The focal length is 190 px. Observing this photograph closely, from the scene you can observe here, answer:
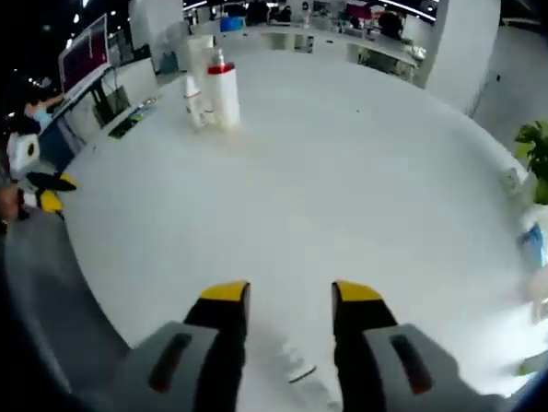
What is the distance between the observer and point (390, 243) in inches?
8.30

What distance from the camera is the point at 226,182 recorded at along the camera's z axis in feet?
0.877

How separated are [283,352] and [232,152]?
28.8 centimetres

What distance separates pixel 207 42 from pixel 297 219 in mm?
313

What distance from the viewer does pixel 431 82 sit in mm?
1313

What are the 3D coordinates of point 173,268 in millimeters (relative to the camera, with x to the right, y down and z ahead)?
(-120, 75, 199)

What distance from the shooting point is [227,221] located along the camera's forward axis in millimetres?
234

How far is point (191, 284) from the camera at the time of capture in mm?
190

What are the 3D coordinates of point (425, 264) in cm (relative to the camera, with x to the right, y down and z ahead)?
(20.0, 8.3, 18.9)

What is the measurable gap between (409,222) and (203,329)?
0.276 meters

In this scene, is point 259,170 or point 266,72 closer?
point 259,170

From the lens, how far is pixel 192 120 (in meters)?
0.321

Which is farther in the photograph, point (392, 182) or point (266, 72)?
point (266, 72)

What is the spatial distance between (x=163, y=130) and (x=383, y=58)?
10.659 feet

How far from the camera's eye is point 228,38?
198.8 cm

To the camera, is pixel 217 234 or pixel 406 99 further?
pixel 406 99

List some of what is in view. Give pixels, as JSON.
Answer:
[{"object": "small scrap", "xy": [302, 377]}]

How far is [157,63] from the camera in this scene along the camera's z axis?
282.5cm
